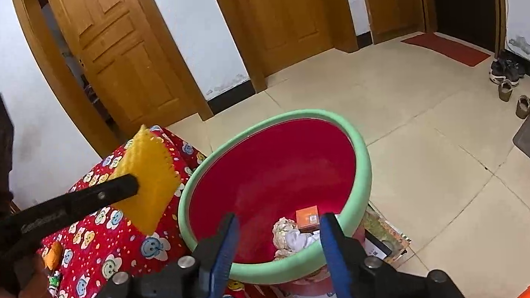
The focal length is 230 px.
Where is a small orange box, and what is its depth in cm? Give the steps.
Position in the image: (307, 217)
Edge pixels: (304, 208), (310, 232)
Apparent span = √((310 - 304)² + (232 - 208)²) = 25 px
Physical span ≈ 4.8 cm
Distance from the camera = focal length × physical span / apparent span = 230 × 4.8 / 25 = 44.2 cm
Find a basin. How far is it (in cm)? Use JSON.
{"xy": [360, 184], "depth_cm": 20.8}
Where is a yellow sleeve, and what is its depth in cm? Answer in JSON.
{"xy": [149, 177], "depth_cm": 18.7}
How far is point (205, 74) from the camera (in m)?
1.464
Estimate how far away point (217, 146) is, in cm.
134.4
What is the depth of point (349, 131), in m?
0.254
